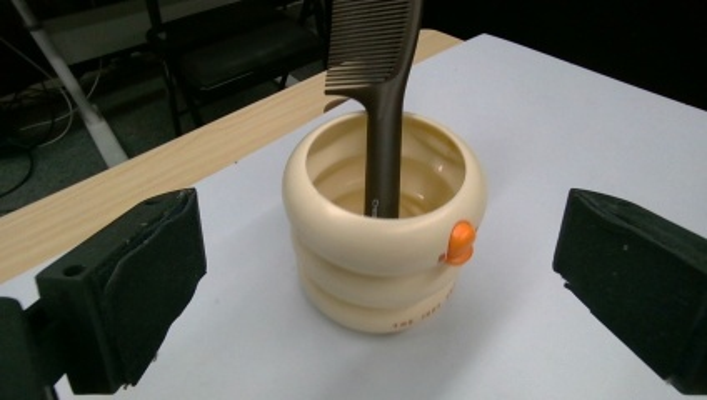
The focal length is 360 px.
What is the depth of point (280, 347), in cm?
21.3
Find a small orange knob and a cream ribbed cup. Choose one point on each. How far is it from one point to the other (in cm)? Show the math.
Small orange knob: pixel (457, 242), depth ≈ 15.5 cm
Cream ribbed cup: pixel (384, 242), depth ≈ 15.2 cm
Offset across the image ≈ 3.2 cm
Depth offset = 15.5 - 15.2 = 0.3 cm
Straight-line distance = √(offset across the image² + depth offset²) = √(3.2² + 0.3²) = 3.2 cm
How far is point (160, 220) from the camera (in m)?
0.076
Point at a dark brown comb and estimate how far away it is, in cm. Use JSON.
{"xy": [379, 92], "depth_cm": 17.8}
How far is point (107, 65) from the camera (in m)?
1.614
